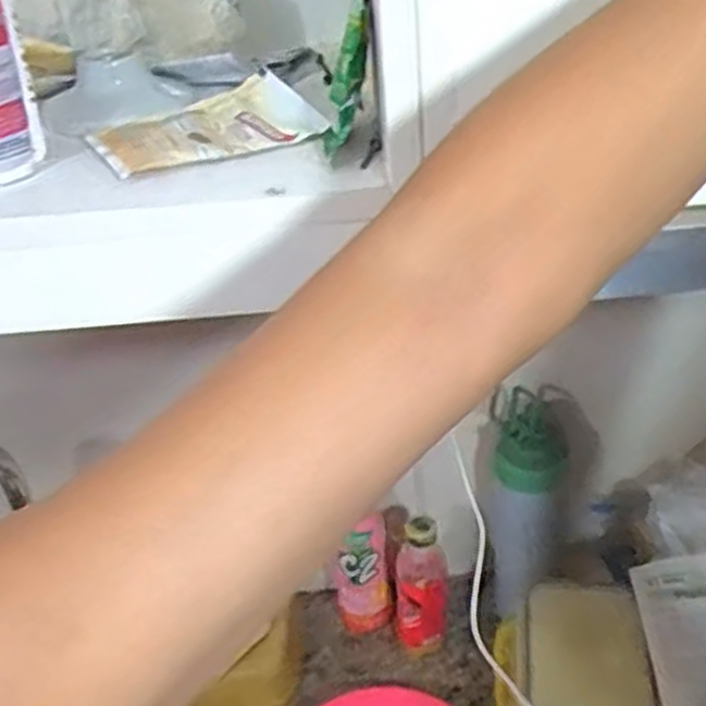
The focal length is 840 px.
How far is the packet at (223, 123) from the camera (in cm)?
49.0
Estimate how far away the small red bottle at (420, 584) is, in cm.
89.7
